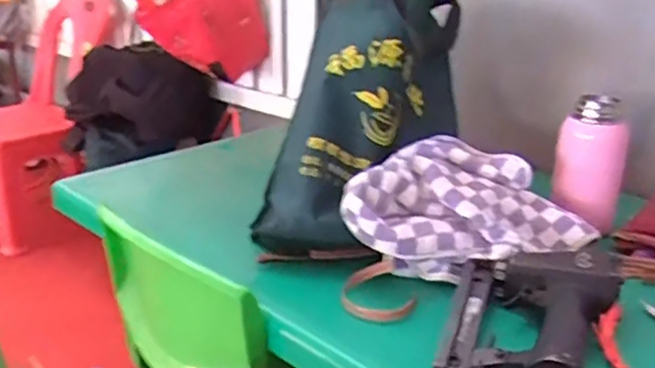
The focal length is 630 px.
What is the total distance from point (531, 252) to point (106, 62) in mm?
1209

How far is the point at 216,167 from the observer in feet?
3.620

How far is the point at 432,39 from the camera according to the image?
840 millimetres

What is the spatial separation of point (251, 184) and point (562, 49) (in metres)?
0.478

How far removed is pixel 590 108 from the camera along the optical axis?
69.2cm

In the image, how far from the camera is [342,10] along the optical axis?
0.811 meters

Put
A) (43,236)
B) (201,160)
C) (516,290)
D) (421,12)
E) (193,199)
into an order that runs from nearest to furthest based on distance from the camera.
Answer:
(516,290) < (421,12) < (193,199) < (201,160) < (43,236)

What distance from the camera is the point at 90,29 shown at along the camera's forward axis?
1.937m

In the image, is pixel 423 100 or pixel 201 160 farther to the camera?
pixel 201 160

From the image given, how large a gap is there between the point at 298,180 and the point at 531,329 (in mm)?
291

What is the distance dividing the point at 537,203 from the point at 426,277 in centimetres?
15.0

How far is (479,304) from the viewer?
1.975 feet

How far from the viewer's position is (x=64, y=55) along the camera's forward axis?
2.049 metres

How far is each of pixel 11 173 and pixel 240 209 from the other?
1.098 meters

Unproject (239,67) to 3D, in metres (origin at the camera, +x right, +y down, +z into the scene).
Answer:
(-0.201, -0.267, 1.440)

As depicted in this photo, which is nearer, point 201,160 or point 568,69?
point 568,69

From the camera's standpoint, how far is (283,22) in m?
1.384

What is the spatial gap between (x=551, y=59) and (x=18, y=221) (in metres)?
1.467

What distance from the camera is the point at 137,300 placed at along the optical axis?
772 mm

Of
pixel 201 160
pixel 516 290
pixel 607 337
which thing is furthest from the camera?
pixel 201 160

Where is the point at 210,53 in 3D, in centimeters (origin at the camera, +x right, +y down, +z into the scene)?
(-26.2, -29.4, 141.2)

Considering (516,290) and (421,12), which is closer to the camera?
(516,290)

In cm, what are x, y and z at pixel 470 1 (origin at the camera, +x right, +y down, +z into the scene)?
(22.5, -28.7, 98.6)
